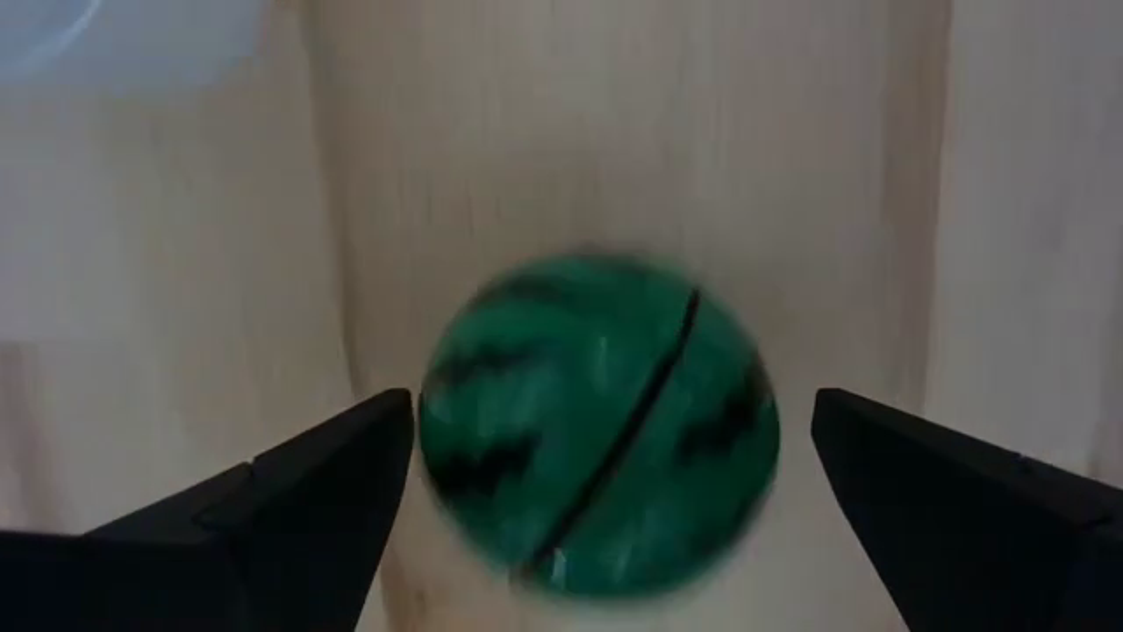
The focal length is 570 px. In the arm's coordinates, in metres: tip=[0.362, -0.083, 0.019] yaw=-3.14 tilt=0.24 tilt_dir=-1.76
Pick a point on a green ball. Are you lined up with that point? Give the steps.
Green ball: pixel (602, 422)
Where the gripper would land: (617, 420)
Error right in the picture ≈ -0.005 m
Error up in the picture ≈ 0.004 m
Picture right, in the arm's axes = (cos(yaw), sin(yaw)) = (cos(-3.14), sin(-3.14)) = (-1.000, -0.002)
Picture up, in the arm's axes = (-sin(yaw), cos(yaw)) = (0.002, -1.000)
Move = error right · picture right + error up · picture up = -0.005 · (-1.000, -0.002) + 0.004 · (0.002, -1.000) = (0.005, -0.004) m
Target = tip + move = (0.362, -0.083) + (0.005, -0.004) = (0.367, -0.087) m
Distance to move = √(0.005² + (-0.004)²) = 0.006 m
Lined up (within 0.02 m)? 0.006 < 0.02, so yes
